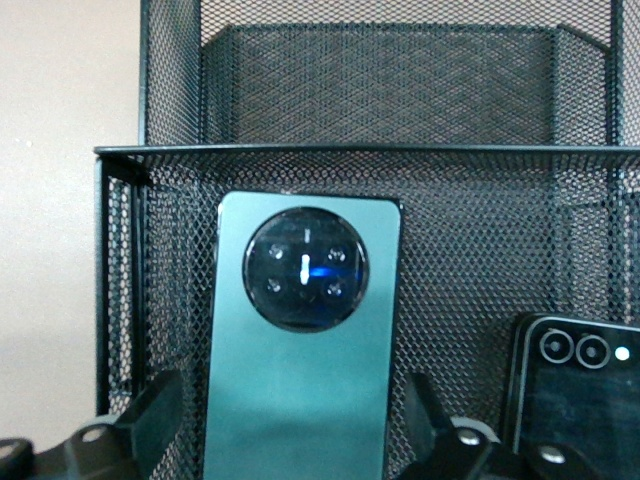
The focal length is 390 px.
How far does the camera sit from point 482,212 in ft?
0.887

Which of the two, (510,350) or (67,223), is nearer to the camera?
(510,350)

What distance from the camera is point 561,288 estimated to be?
270 millimetres

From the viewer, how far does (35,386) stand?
28.4cm

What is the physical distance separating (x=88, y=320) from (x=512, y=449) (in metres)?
0.284

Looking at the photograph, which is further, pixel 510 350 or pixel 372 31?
pixel 372 31

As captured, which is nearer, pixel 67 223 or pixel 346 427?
pixel 346 427

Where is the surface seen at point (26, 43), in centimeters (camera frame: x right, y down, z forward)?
(-22.5, -15.0, 29.2)

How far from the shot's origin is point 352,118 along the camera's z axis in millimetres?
286

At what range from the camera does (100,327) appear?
138 millimetres

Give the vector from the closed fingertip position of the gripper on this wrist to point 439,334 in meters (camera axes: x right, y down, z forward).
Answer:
(0.076, -0.008, 0.050)

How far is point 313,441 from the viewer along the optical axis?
13.8 cm

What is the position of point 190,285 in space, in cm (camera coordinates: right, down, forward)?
(-6.5, 2.2, 19.1)

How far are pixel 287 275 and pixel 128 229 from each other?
0.065 m

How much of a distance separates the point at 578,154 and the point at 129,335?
0.176 m

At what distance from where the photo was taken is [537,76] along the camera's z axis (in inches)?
11.19

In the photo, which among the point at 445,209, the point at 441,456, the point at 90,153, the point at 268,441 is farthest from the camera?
the point at 90,153

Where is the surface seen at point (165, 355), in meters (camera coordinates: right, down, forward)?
(-0.070, 0.051, 0.172)

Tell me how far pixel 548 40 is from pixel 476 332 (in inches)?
9.24

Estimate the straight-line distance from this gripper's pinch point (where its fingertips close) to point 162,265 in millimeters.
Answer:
76

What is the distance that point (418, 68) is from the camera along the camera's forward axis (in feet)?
0.936

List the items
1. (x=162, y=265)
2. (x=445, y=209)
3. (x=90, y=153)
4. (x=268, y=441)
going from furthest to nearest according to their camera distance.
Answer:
1. (x=90, y=153)
2. (x=445, y=209)
3. (x=162, y=265)
4. (x=268, y=441)

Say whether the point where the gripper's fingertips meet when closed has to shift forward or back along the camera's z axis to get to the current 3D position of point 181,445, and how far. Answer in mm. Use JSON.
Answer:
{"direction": "forward", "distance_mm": 30}

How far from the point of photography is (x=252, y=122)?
28.7cm

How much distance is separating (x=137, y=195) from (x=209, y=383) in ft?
0.253

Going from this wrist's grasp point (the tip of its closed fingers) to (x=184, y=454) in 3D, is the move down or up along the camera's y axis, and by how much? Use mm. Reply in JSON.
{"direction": "down", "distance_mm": 50}

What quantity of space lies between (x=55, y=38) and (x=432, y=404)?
0.358 metres
